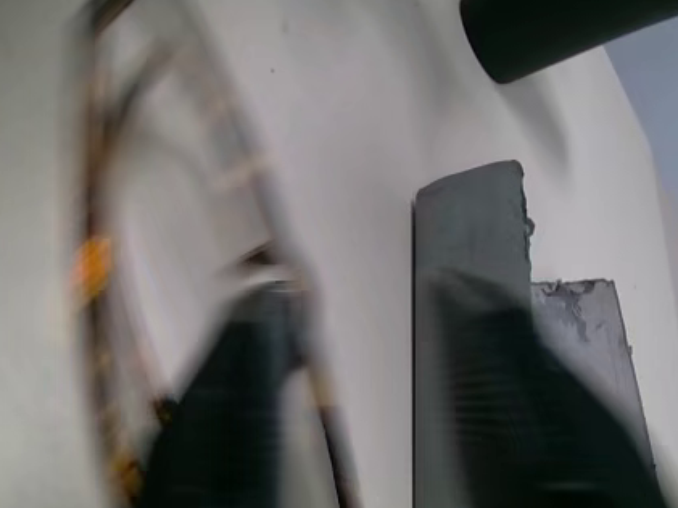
[INFO] nearer to lens (pixel (479, 242) / pixel (182, 291)): pixel (182, 291)
[INFO] farther one between pixel (424, 250) and pixel (451, 129): pixel (451, 129)
[INFO] Euclidean distance pixel (479, 242) to pixel (182, 291): 12 cm
